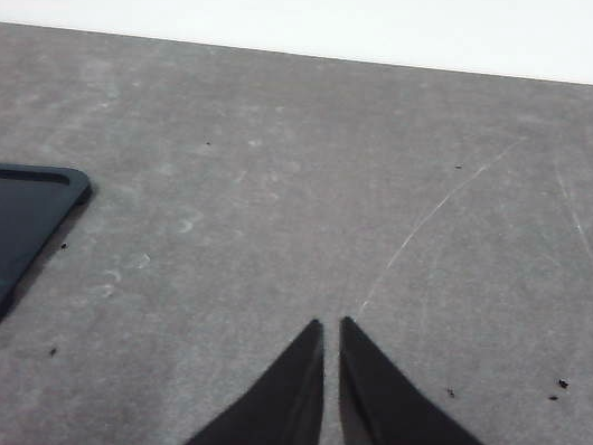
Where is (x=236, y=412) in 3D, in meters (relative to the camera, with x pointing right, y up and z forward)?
(-0.009, -0.030, 0.082)

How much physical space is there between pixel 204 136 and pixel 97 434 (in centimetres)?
29.4

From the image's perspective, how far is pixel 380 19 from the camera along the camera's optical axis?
64.1 cm

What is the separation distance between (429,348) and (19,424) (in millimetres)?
198

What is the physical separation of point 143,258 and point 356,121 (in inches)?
11.33

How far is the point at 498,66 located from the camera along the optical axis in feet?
2.189

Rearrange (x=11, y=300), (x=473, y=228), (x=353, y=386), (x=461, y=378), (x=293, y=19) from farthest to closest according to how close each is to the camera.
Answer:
(x=293, y=19) > (x=473, y=228) > (x=11, y=300) > (x=461, y=378) > (x=353, y=386)

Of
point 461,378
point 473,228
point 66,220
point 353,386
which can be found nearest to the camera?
point 353,386

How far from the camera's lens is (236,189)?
1.295 ft

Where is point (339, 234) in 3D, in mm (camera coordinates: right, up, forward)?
(31, -8, 357)

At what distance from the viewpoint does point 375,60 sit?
67.4 cm

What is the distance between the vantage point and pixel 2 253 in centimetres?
30.9

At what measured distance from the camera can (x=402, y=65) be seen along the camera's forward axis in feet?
2.219

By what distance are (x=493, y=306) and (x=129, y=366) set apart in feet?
0.689

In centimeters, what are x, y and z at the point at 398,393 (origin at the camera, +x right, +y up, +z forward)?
(1.7, -2.9, 8.5)

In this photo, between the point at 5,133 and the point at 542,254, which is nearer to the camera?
the point at 542,254

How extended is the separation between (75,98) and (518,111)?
486 millimetres

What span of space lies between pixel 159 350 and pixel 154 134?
0.817 ft

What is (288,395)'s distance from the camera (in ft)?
0.283

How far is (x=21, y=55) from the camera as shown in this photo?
59.1 centimetres

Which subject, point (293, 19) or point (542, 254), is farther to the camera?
point (293, 19)

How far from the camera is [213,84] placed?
22.54 inches
